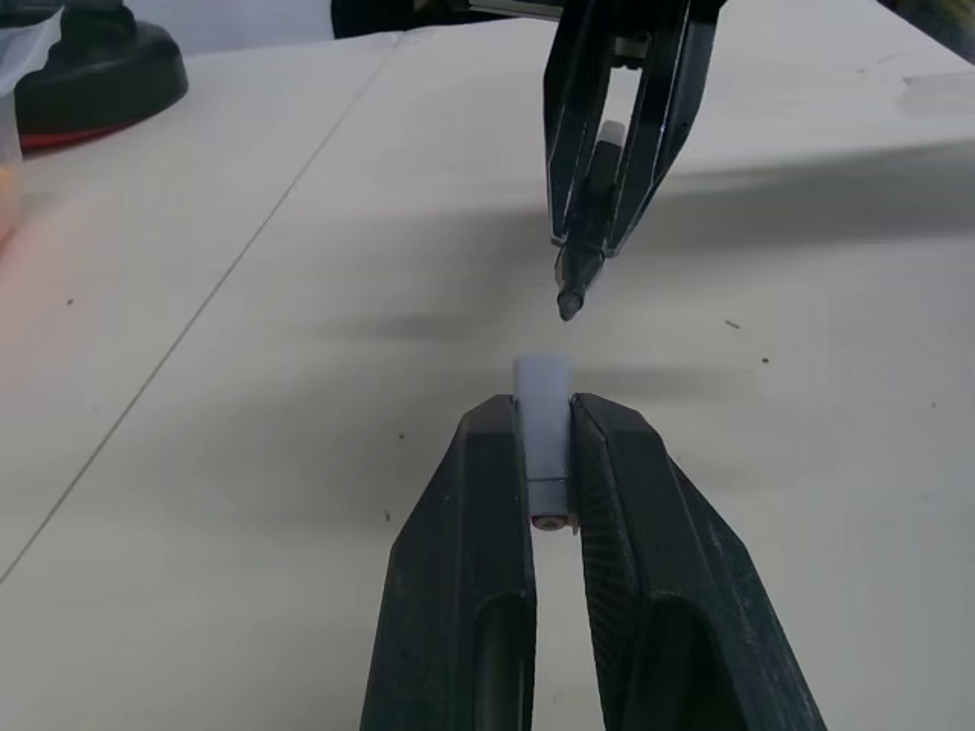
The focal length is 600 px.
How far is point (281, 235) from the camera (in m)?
0.302
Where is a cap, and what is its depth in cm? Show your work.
Position in the image: (544, 414)
Edge pixels: (540, 353), (548, 530)
Apparent size = √((548 - 540)² + (530 - 353)²) = 177 px
Real size ≈ 2.8 cm
Distance = focal length × real size / apparent size = 600 × 2.8 / 177 = 9.5 cm
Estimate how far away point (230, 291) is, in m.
0.269
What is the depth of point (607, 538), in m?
0.070
